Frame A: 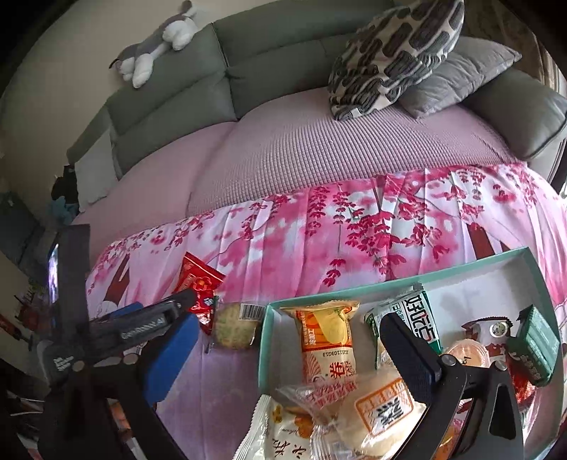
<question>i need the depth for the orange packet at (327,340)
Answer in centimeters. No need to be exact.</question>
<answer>15 centimetres</answer>
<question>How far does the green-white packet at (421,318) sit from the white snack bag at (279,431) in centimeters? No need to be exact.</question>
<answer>14 centimetres</answer>
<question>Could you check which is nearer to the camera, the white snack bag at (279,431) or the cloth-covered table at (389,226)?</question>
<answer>The white snack bag</answer>
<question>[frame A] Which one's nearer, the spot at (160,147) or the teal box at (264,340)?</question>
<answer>The teal box at (264,340)</answer>
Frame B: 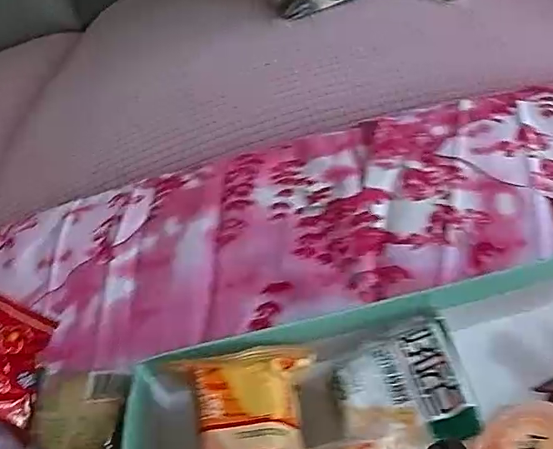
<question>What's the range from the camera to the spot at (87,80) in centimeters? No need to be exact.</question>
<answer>55 centimetres</answer>
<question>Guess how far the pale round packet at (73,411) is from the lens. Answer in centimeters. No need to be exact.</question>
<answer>23 centimetres</answer>
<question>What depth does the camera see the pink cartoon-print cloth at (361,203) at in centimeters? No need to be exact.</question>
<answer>31 centimetres</answer>
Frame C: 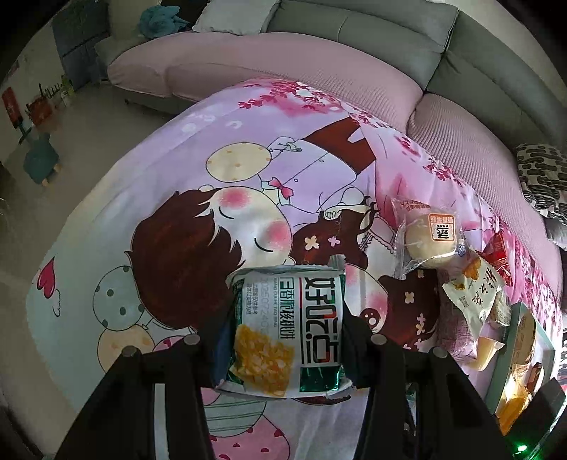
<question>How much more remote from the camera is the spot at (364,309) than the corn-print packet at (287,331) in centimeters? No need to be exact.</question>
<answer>8 centimetres</answer>
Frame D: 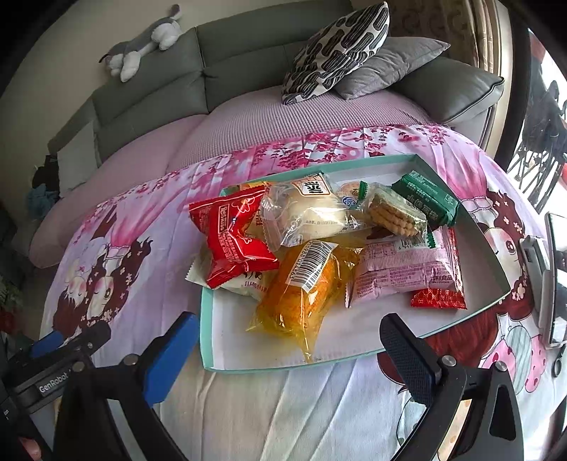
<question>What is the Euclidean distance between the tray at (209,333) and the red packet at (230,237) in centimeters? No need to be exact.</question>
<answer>9 centimetres</answer>
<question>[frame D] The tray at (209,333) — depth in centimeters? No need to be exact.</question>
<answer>18 centimetres</answer>
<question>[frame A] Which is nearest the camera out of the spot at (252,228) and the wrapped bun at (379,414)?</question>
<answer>The wrapped bun at (379,414)</answer>
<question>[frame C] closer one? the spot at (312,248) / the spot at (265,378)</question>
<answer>The spot at (265,378)</answer>
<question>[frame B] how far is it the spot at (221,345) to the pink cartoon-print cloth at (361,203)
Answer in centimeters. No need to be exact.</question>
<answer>13 centimetres</answer>
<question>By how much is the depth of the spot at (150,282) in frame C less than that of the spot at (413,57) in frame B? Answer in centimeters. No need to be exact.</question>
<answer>25 centimetres</answer>
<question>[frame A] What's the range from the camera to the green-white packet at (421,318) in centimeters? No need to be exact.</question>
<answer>14 centimetres</answer>
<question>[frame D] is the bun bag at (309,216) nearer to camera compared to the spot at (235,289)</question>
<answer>Yes</answer>
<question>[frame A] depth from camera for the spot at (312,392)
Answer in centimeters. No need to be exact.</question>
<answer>10 centimetres</answer>
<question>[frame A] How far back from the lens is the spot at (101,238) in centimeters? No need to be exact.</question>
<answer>56 centimetres</answer>
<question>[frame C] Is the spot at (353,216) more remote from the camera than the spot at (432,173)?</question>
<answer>No</answer>
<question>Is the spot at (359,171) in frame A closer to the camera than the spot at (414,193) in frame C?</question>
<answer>No</answer>
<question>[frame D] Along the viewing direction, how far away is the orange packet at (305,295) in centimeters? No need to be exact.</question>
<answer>16 centimetres</answer>
